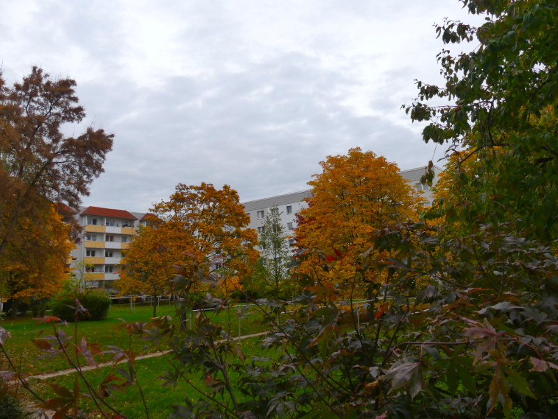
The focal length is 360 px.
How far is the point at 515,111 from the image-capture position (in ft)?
13.3

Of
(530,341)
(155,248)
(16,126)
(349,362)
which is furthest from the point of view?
(16,126)

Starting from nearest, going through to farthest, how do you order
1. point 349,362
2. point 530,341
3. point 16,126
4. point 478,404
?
point 530,341, point 478,404, point 349,362, point 16,126

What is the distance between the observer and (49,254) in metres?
17.1

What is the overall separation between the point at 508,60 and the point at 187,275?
12.6 feet

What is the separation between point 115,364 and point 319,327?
923 millimetres

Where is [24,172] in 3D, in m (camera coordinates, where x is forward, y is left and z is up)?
(16.70, 11.80, 1.73)

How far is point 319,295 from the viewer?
55.6 inches

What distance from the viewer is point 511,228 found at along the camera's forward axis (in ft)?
10.1

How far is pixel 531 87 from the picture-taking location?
427cm

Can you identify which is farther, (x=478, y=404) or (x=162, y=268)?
(x=162, y=268)

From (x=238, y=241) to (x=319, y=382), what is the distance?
14989 mm

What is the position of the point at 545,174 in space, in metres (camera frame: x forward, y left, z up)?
(3.57, -2.64, 0.34)

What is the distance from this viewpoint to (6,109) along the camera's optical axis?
49.9 feet

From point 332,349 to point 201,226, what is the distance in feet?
51.1

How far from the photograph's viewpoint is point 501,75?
161 inches

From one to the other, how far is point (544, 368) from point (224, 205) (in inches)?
667

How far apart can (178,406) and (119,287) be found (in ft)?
82.9

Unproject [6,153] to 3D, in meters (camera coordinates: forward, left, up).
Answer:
(15.65, 11.84, 2.44)

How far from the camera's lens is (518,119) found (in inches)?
162

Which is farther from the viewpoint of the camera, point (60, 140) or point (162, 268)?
point (60, 140)

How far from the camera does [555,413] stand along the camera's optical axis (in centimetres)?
131

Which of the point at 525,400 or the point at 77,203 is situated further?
the point at 77,203
